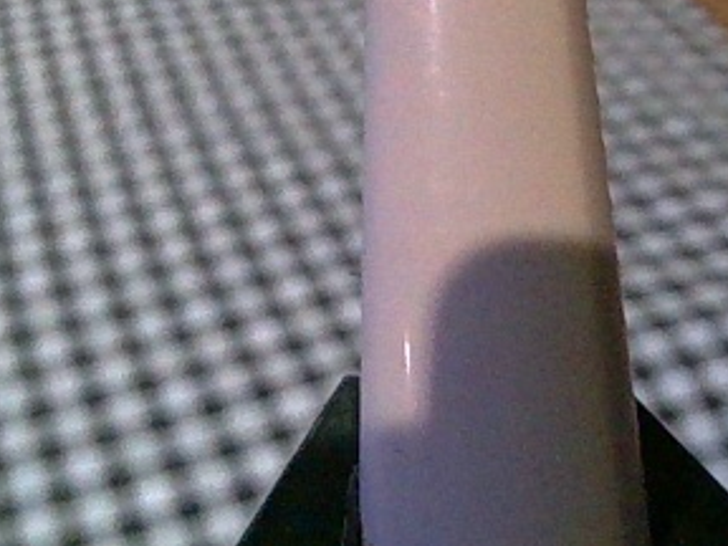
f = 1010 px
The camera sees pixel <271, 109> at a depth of 52.7 cm.
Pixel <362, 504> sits 8.3 cm from the camera.
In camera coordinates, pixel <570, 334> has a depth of 8.2 cm.
